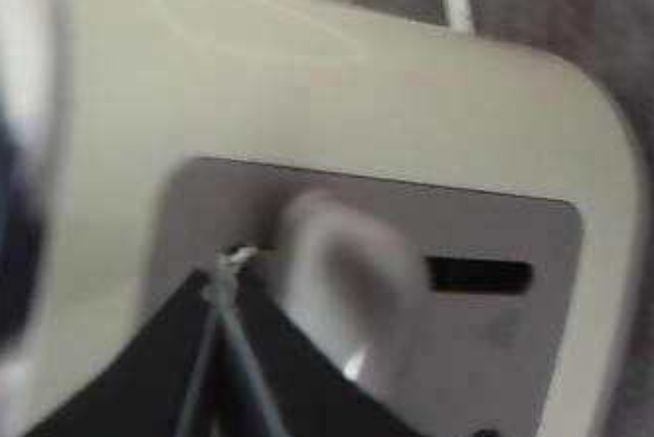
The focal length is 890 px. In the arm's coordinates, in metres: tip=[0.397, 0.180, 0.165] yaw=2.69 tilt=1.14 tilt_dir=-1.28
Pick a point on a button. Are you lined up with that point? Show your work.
Button: at (344, 279)
Where the gripper would land if lowered vertically: (305, 297)
Error right in the image ≈ 0.007 m
Error up in the image ≈ 0.002 m
Image right, in the arm's axes = (cos(yaw), sin(yaw)) = (cos(2.69), sin(2.69)) = (-0.900, 0.436)
Image up, in the arm's axes = (-sin(yaw), cos(yaw)) = (-0.436, -0.900)
Move = error right × image right + error up × image up = 0.007 × (-0.900, 0.436) + 0.002 × (-0.436, -0.900) = (-0.007, 0.001) m
Target = tip + move = (0.397, 0.180) + (-0.007, 0.001) = (0.390, 0.181) m
Length of the move = √((-0.007)² + 0.001²) = 0.007 m
Lined up (within 0.02 m)? 0.007 < 0.02, so yes
